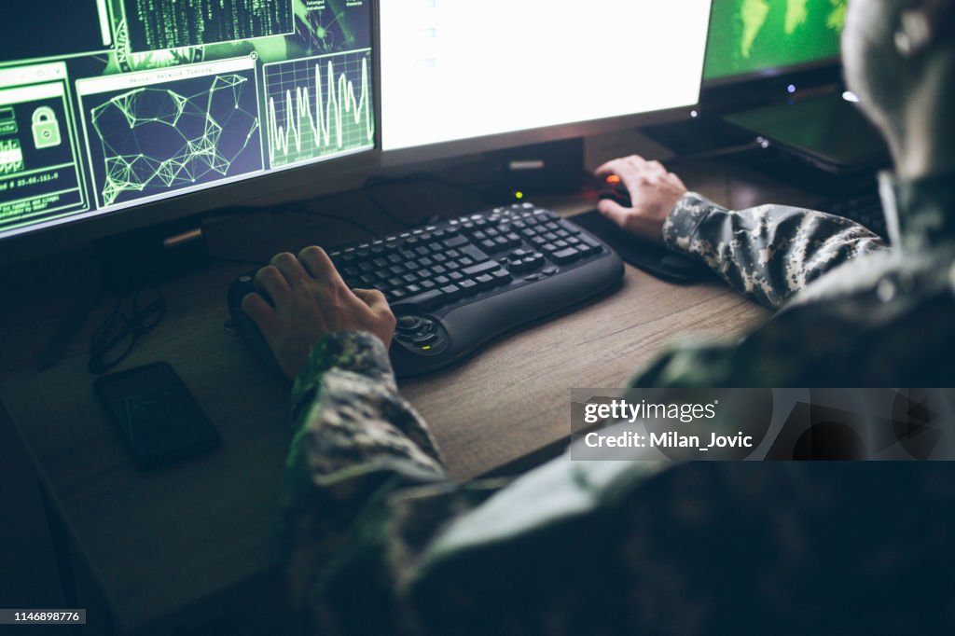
the camouflage sleeve at [346, 454] width estimate ... 14 centimetres
the smartphone width estimate ... 8 centimetres
closer to viewer the smartphone vs the computer keyboard at [463, 281] ... The smartphone
larger physical object the computer keyboard at [463, 281] or the smartphone ... The computer keyboard
